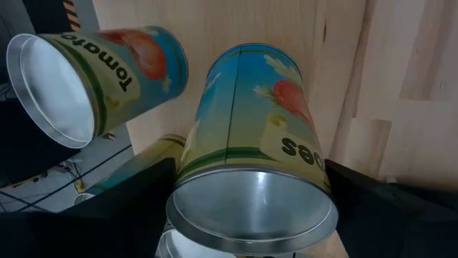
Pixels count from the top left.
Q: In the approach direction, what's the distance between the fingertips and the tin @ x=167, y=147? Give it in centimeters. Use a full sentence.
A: The approach depth from the fingertips to the tin @ x=167, y=147 is about 10.5 cm.
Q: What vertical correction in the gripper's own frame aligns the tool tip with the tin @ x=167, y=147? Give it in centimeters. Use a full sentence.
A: In the gripper frame, the vertical correction needed to align with the tin @ x=167, y=147 is 3.4 cm down.
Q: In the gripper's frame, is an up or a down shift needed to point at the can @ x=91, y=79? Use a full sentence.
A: To aim directly at the can @ x=91, y=79, the end effector must shift, in its own frame, up.
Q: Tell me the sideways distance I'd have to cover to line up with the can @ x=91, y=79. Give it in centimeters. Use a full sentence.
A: With respect to the gripper tips, the lateral displacement of the can @ x=91, y=79 is 8.2 cm left.
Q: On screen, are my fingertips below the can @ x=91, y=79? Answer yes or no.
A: Yes.
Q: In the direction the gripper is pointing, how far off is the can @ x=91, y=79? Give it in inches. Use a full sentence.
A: Moving straight along its axis, the tool tip reaches the level of the can @ x=91, y=79 after 0.9 in.
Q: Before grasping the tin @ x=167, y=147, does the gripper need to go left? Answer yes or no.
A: yes
